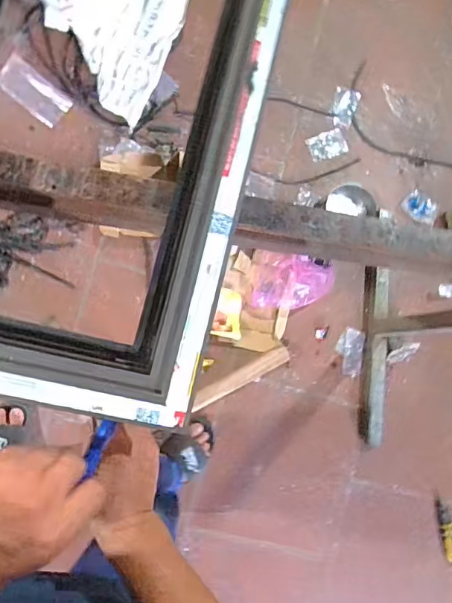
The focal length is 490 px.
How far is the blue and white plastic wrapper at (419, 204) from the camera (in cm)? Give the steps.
Edges: (404, 197), (436, 218)
True span ≈ 10.9 cm
Span in the image = √((436 − 404)² + (218 − 197)²) = 38 px
Distance = focal length × true span ÷ span in the image = 490 × 10.9 ÷ 38 = 140.6 cm
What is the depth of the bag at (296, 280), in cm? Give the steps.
Edges: (251, 280), (334, 280)
True span ≈ 22.0 cm
Span in the image = 334 − 251 = 83 px
Distance = focal length × true span ÷ span in the image = 490 × 22.0 ÷ 83 = 129.9 cm
